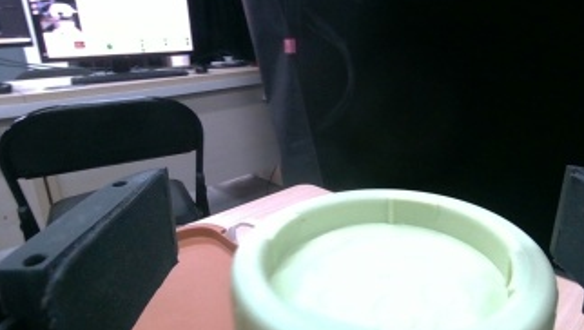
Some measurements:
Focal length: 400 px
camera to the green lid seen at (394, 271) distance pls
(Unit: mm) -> 104 millimeters.
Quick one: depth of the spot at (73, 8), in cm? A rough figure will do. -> 157 centimeters.
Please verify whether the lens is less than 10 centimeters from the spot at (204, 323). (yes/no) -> No.
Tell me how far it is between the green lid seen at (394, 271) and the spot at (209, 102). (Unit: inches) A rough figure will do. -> 66 inches.
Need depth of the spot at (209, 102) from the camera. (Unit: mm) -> 1722 millimeters.
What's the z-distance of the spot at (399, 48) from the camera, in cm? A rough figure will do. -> 133 centimeters.
